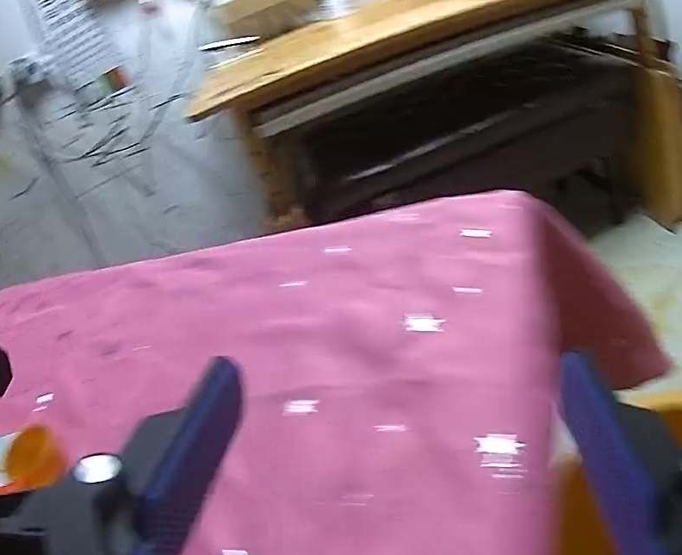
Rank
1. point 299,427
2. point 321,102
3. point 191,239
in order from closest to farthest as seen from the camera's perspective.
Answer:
1. point 299,427
2. point 321,102
3. point 191,239

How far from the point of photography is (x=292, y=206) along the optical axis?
4.218ft

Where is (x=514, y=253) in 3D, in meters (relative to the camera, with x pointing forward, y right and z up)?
(0.297, 0.101, 0.013)

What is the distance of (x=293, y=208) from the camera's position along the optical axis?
127.5cm

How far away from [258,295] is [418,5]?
1.20 meters

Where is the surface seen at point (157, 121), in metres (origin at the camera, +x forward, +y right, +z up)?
(1.757, -0.668, 0.540)

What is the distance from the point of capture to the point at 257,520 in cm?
21.5

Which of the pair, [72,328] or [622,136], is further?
[622,136]

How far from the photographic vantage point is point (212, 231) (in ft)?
6.50

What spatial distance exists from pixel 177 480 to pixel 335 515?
14.3cm

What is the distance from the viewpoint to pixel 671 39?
1653mm

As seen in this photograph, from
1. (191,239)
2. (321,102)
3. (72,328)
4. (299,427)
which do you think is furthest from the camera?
(191,239)

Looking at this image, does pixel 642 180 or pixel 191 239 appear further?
pixel 191 239

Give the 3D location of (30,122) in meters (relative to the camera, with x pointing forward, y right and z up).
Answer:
(1.688, -1.188, 0.541)

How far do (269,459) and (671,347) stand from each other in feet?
3.91

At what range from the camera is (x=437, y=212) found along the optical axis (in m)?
0.36

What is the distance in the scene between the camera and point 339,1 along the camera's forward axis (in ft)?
5.03

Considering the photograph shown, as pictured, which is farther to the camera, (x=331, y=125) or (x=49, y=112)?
(x=49, y=112)

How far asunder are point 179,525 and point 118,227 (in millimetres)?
2035

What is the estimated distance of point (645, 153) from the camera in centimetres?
137.4

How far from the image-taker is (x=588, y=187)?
67.23 inches

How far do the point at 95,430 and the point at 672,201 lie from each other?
1582mm

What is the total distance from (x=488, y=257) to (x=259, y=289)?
0.515 feet
